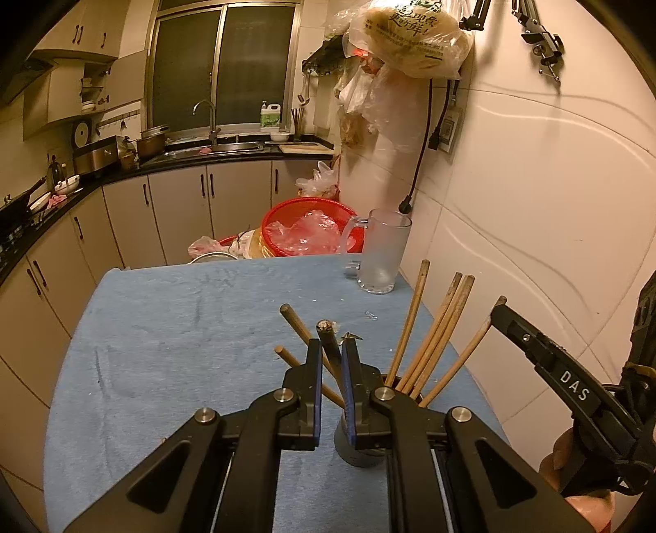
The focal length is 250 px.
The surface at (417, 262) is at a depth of 26.2 inches.
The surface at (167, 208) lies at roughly 47.8 inches from the camera.
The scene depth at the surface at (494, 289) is 16.2 inches.
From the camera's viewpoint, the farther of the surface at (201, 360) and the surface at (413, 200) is the surface at (413, 200).
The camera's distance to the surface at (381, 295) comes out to 19.2 inches.
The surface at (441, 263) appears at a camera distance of 22.3 inches.
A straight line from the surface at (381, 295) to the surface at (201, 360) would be 13.7 inches long.
